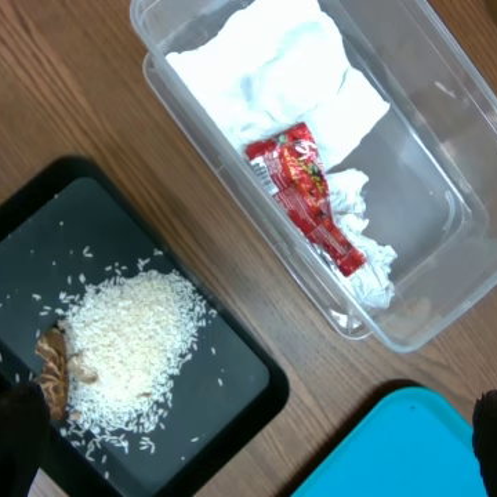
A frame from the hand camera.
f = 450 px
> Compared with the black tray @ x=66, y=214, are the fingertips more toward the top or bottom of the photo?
The fingertips are closer to the bottom edge than the black tray @ x=66, y=214.
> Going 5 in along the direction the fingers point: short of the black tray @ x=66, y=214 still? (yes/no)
yes
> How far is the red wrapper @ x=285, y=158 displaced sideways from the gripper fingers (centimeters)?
Just about 1.7 cm right.
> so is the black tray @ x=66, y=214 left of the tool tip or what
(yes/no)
yes
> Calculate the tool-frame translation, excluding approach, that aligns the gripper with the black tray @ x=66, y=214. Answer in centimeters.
The gripper should go 16.9 cm left and 6.8 cm down.
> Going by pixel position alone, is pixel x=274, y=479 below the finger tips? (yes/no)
Yes.
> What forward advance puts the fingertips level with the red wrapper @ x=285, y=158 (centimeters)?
30.2 cm or so.
